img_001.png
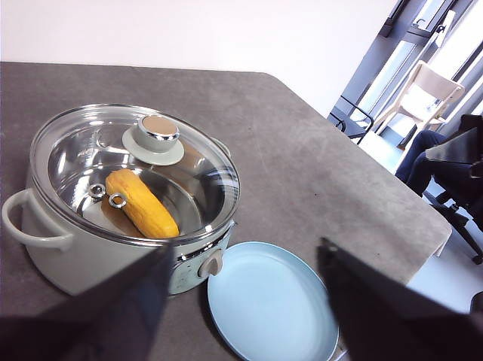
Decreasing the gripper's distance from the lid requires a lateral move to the left.
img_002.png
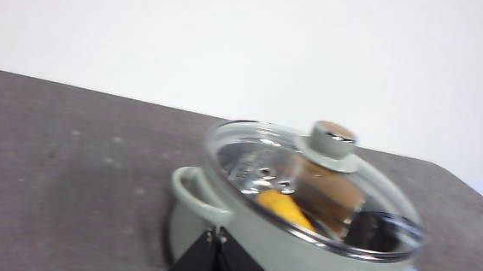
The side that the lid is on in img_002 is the right.
